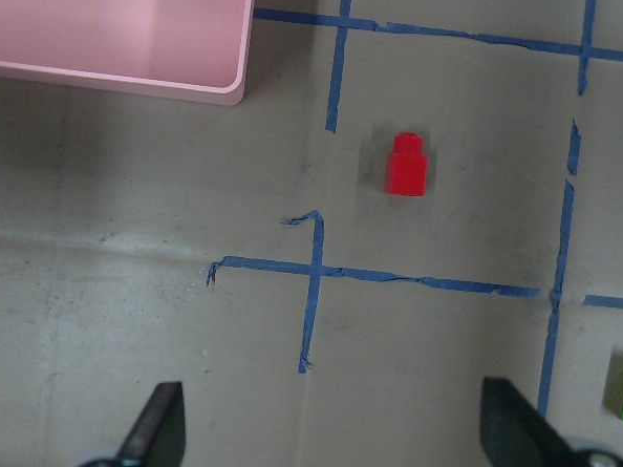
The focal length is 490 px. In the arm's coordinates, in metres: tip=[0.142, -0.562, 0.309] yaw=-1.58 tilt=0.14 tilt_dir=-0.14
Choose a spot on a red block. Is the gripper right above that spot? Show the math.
Red block: at (407, 163)
Going straight down, the gripper lands at: (302, 285)
Gap right in the picture ≈ 0.096 m
Gap up in the picture ≈ 0.112 m
Picture right, in the arm's axes = (cos(yaw), sin(yaw)) = (cos(-1.58), sin(-1.58)) = (-0.009, -1.000)
Picture up, in the arm's axes = (-sin(yaw), cos(yaw)) = (1.000, -0.009)
Move = gap right × picture right + gap up × picture up = 0.096 × (-0.009, -1.000) + 0.112 × (1.000, -0.009) = (0.111, -0.097) m
Goal = tip + move = (0.142, -0.562) + (0.111, -0.097) = (0.253, -0.659) m
Distance to move = √(0.111² + (-0.097)²) = 0.147 m
Lined up (within 0.02 m)? 0.147 ≥ 0.02, so no
